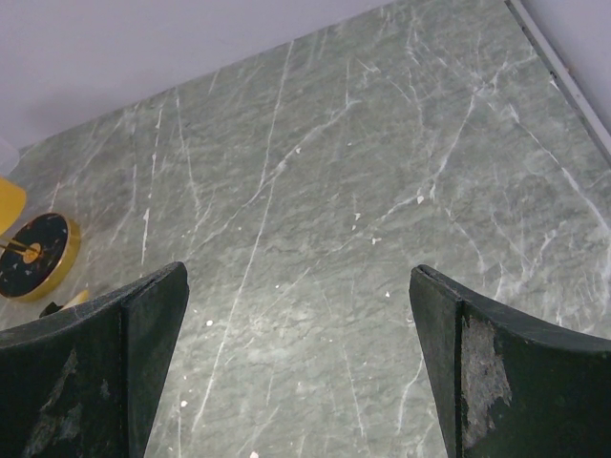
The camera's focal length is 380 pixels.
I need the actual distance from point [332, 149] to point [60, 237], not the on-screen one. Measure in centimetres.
46.1 centimeters
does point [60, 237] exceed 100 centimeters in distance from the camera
no
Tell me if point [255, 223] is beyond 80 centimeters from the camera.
no
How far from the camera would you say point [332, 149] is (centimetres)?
52.5 centimeters
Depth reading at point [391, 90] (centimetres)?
53.8 centimeters
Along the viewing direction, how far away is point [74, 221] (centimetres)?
64.0 centimeters
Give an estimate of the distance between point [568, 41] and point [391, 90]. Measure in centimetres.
22.6 centimeters
